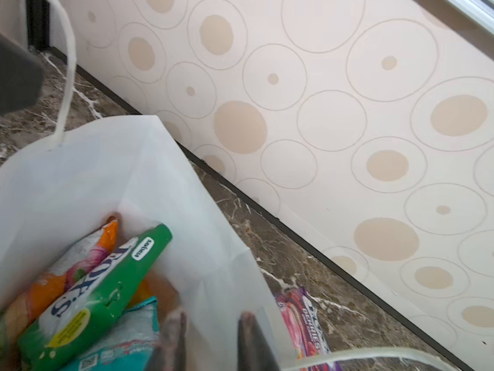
If a grasp were aimed at the exact centre of this view, on which side of the gripper would the orange-pink packet located at (47, 293) be, right or left? Return JSON. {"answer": "left"}
Suppose you trimmed away the left half of the picture. Would most of the orange-pink packet located at (47, 293) remain? Return JSON. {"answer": "no"}
